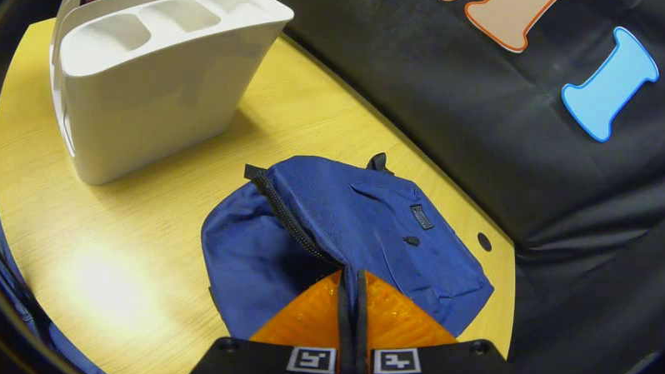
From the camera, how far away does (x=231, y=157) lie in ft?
1.135

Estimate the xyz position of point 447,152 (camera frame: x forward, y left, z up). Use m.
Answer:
(0.644, -0.303, 0.101)

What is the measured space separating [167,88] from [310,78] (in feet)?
1.543

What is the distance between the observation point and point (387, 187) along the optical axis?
44.6 centimetres

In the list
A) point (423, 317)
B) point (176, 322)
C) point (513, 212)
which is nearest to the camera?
point (423, 317)

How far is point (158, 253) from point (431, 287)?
1.160 ft

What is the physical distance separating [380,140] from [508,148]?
1.069 ft

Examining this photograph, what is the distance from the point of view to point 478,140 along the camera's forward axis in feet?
1.893

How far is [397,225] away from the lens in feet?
1.332

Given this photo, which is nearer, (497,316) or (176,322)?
(176,322)

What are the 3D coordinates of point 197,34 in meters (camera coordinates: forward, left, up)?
(0.172, 0.123, 0.145)

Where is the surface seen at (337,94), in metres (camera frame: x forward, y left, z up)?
(0.635, -0.011, 0.265)

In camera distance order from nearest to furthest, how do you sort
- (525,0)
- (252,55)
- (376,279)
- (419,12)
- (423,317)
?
(423,317)
(376,279)
(252,55)
(525,0)
(419,12)

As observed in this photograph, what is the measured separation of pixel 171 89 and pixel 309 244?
207mm

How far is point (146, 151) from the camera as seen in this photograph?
0.248m

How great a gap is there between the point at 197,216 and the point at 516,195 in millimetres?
717

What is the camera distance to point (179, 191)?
10.78 inches

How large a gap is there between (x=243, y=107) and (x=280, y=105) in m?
0.082

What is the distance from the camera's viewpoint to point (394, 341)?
0.078 m

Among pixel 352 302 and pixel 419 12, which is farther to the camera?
pixel 419 12

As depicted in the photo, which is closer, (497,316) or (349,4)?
(497,316)

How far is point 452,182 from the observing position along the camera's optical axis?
67.4 centimetres

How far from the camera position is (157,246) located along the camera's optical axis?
0.223m
